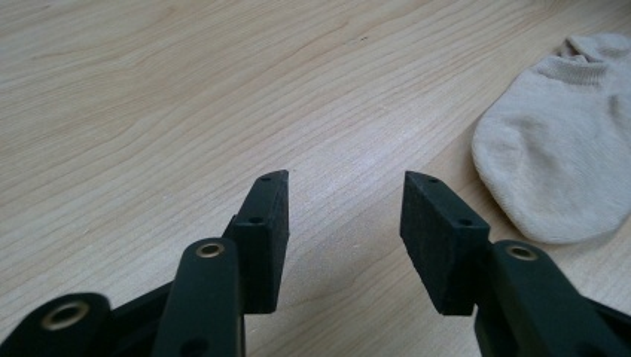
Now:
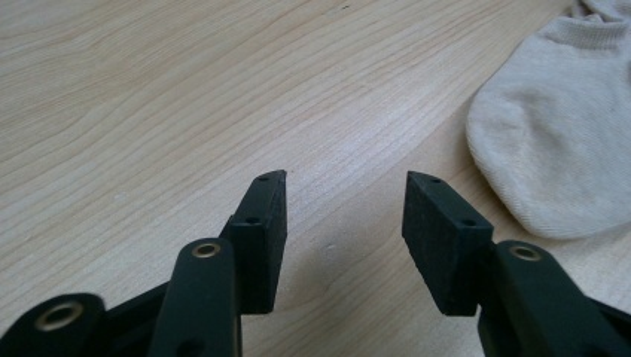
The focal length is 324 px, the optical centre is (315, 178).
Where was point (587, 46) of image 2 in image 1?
[574, 82]
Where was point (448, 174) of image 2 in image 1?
[456, 187]
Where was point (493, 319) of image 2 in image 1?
on the gripper
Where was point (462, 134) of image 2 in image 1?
[468, 153]
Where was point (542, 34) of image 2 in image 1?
[535, 70]
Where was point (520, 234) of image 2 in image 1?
[519, 238]
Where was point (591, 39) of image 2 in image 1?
[577, 76]
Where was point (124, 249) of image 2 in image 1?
[172, 243]
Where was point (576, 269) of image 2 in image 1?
[567, 271]
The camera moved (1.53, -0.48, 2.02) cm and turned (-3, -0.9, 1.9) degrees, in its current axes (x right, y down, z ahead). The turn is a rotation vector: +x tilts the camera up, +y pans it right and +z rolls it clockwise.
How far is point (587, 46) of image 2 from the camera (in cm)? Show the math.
Match in image 1: (574, 82)
Lens distortion: small
Without the rotation = (574, 82) rotated by (3, 0.9, -1.9) degrees = (584, 53)
Parallax in y = 53 - 46 = 7 px, too small to triangulate
Estimated depth ≈ 16.1 cm
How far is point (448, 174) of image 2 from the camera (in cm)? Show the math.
Match in image 1: (456, 187)
Lens distortion: small
Without the rotation = (456, 187) rotated by (3, 0.9, -1.9) degrees = (462, 165)
Parallax in x = 462 - 448 = 14 px
Pixels from centre = 462 - 315 = 147 px
Depth = (focal length · move right - pixels from centre · move ahead) / parallax = (324 · 1.53 - 147 · 2.02) / 14 = (495.72 - 296.94) / 14 = 198.78 / 14 = 14.2 cm
